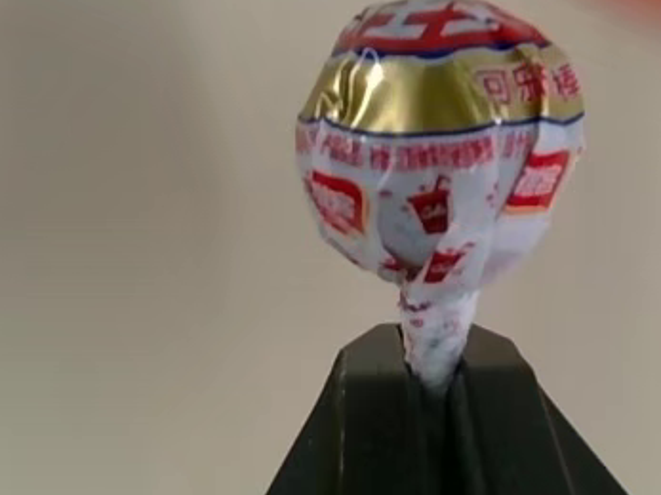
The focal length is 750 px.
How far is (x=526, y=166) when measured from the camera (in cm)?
7.0

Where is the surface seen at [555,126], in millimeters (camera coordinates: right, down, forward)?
(22, -12, 72)

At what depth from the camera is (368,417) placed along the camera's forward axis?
0.237 feet

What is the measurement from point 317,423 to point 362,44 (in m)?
0.038

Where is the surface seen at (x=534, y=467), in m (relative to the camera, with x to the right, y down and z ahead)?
(0.018, 0.020, 0.066)

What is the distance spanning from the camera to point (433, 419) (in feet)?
0.262

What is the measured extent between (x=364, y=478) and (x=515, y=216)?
28 millimetres

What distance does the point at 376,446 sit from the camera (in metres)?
0.068

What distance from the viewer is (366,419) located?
0.072 meters

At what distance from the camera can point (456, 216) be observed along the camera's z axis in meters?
0.069

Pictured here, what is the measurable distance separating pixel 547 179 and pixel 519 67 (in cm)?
1.1

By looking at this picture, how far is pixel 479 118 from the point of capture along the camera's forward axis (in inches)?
2.70

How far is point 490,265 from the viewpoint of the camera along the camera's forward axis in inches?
2.88

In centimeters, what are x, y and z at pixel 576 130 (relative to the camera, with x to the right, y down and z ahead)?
(2.5, -1.2, 7.6)

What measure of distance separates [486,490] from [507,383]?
0.049 ft

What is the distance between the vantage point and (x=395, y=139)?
69 millimetres
